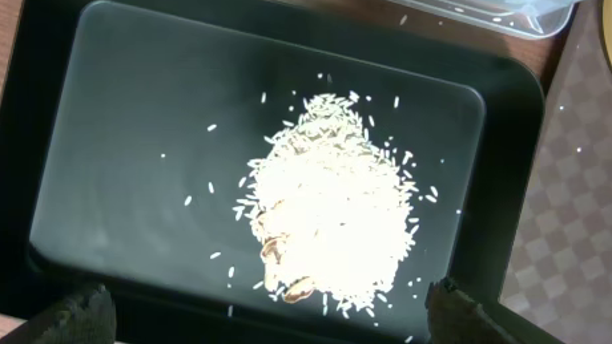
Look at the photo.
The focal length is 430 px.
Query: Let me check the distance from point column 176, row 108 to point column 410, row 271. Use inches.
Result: 6.7
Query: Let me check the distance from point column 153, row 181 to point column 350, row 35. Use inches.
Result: 5.5
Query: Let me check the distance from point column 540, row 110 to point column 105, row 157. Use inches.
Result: 9.4
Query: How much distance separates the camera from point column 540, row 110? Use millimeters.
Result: 229
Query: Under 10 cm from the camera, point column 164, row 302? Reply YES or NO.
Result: NO
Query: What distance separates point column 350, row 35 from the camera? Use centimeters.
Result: 23.9
